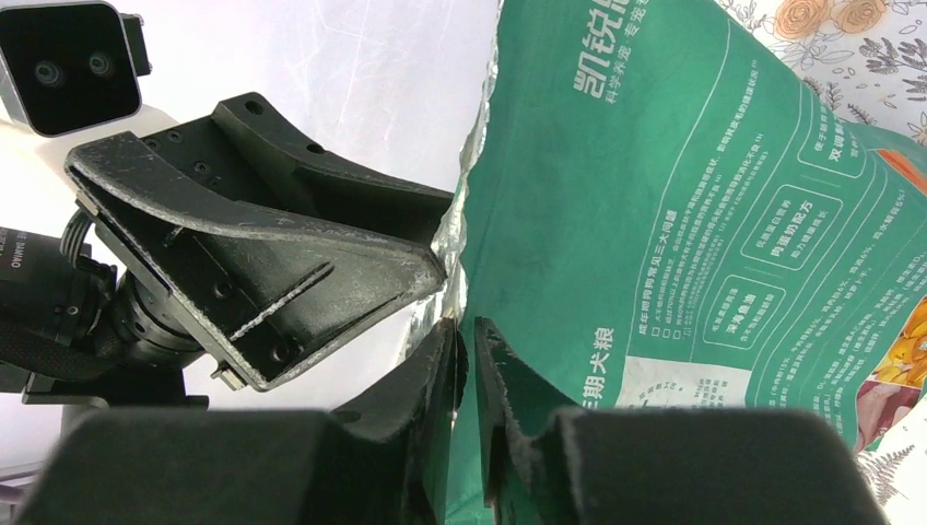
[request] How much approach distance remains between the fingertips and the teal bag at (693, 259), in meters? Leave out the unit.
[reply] 0.033
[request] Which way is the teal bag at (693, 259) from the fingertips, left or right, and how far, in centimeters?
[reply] 8.5 right
